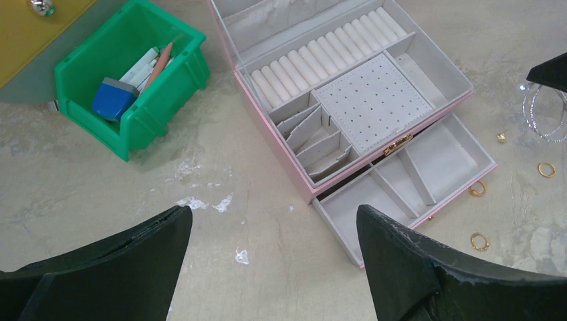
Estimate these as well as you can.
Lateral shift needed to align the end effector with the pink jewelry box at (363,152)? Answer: Right by 9.0 cm.
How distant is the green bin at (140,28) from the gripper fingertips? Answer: 37.8 cm.
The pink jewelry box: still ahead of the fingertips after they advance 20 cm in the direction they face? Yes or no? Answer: No.
